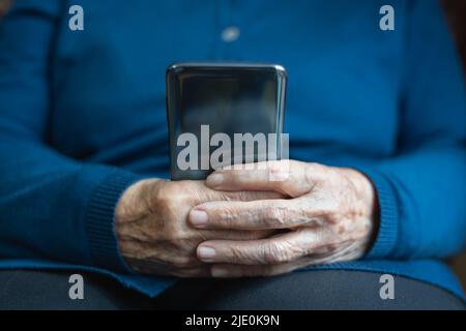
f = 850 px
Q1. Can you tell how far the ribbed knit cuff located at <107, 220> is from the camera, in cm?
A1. 55.9 centimeters

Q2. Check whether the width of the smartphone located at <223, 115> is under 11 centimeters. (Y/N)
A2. Y

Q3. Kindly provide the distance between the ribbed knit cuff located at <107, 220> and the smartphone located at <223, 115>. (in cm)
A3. 10.8 centimeters

